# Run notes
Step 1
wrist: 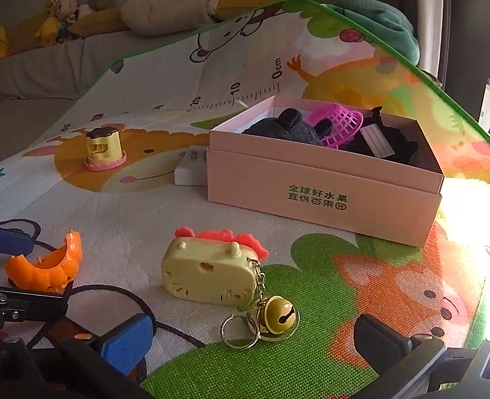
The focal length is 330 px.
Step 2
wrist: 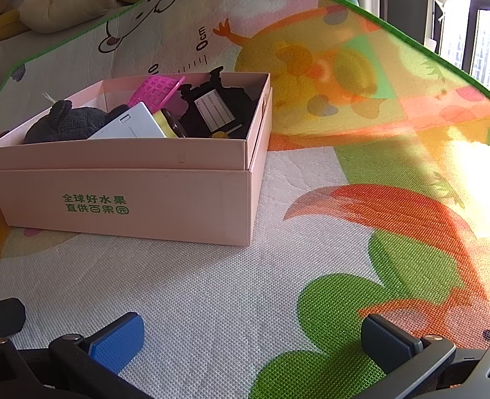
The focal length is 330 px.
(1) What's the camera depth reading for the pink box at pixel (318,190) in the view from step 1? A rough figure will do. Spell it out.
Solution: Twenty-seven centimetres
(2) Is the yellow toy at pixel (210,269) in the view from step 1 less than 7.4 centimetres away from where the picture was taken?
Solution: No
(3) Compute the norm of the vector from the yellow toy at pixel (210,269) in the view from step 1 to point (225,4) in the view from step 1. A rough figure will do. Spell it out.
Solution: One hundred twenty-one centimetres
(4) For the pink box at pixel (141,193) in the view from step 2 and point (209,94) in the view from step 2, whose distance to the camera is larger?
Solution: Point (209,94) in the view from step 2
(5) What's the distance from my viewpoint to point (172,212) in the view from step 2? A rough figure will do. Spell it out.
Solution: Nineteen centimetres
